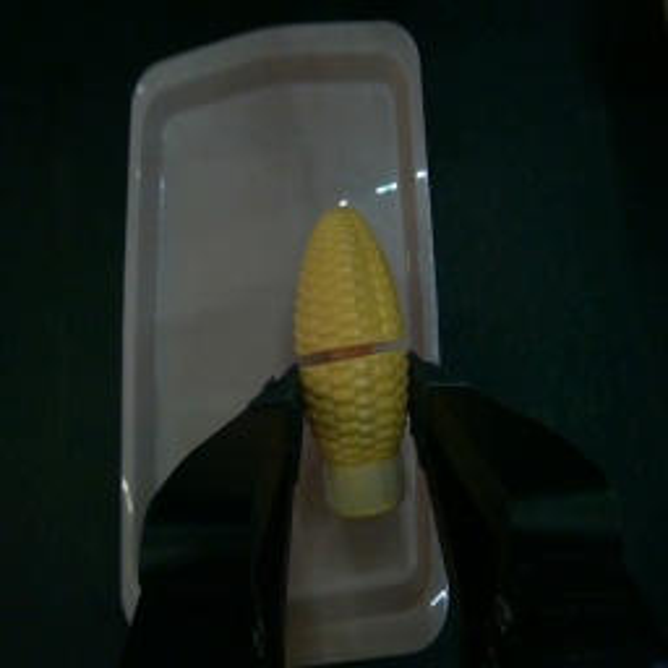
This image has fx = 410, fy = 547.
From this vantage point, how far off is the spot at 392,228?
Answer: 180 mm
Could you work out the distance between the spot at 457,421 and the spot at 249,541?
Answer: 52 mm
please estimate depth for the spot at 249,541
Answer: 72 mm
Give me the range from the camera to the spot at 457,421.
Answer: 97 mm
